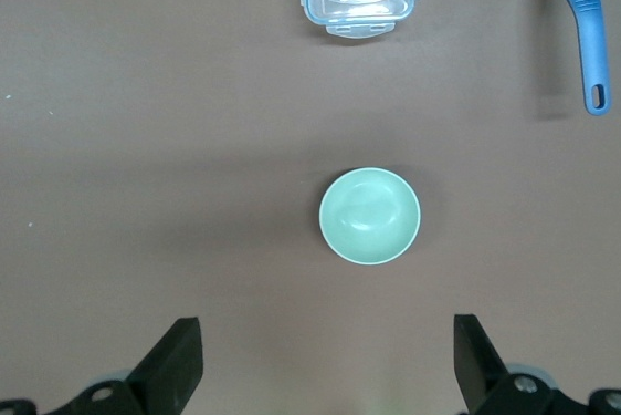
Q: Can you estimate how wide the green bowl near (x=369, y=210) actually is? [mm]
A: About 138 mm.
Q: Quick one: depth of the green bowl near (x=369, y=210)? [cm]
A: The camera is 61.5 cm from the green bowl near (x=369, y=210).
